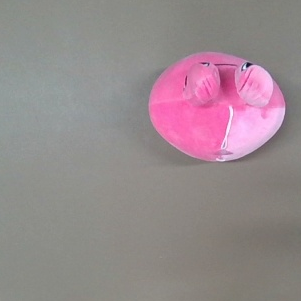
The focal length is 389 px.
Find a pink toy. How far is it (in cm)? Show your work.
Position in the image: (215, 111)
Edges: (153, 86), (279, 128)
Size in pixels = sqrt((279 - 153)**2 + (128 - 86)**2) = 133 px
Physical size ~ 18.3 cm
Distance from the camera = focal length * physical size / size in pixels = 389 * 18.3 / 133 = 53.5 cm
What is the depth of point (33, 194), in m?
0.637
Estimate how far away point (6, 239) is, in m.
0.649
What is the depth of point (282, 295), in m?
0.664
